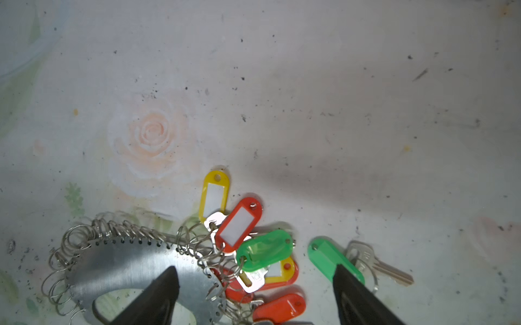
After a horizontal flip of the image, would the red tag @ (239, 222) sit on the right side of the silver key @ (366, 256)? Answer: Yes
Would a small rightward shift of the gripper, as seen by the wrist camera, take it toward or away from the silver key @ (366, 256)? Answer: Toward
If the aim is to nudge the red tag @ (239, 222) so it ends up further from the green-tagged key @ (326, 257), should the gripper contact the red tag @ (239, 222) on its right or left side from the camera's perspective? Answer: Right
